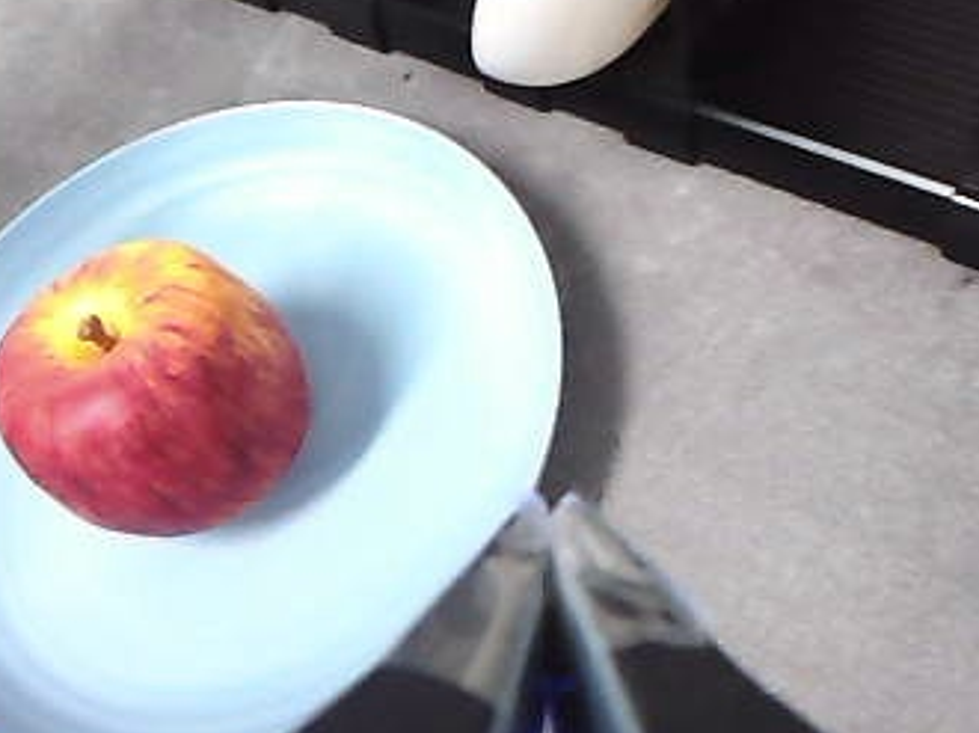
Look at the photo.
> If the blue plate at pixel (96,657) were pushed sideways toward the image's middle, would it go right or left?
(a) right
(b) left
a
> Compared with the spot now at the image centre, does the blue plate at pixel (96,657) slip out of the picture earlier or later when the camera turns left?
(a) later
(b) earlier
a
